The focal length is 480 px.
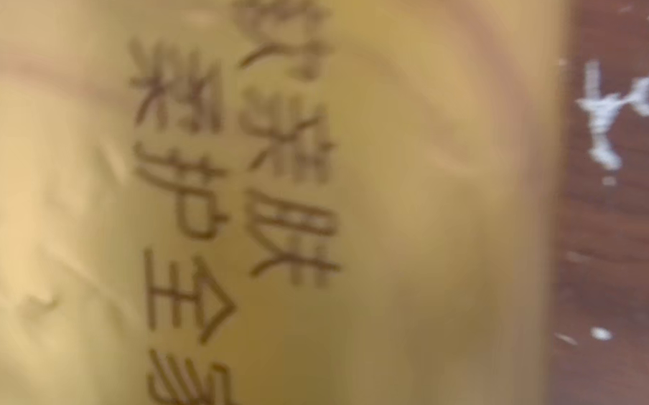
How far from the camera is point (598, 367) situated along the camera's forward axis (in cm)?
15.4

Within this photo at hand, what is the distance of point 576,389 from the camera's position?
152 mm

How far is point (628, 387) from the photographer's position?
156 mm

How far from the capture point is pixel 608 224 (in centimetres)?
15.4

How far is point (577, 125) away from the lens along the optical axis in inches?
5.92

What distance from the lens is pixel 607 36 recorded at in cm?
15.2
